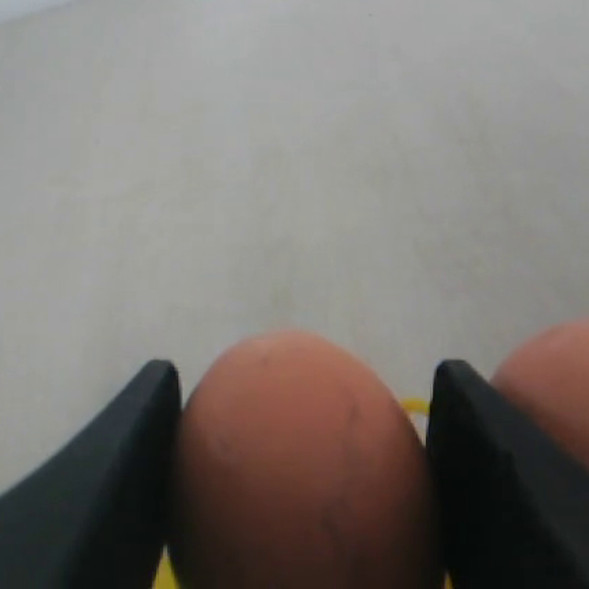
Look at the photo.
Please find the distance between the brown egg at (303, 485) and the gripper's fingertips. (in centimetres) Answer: Straight-line range from the fingertips to the brown egg at (303, 485): 3.2cm.
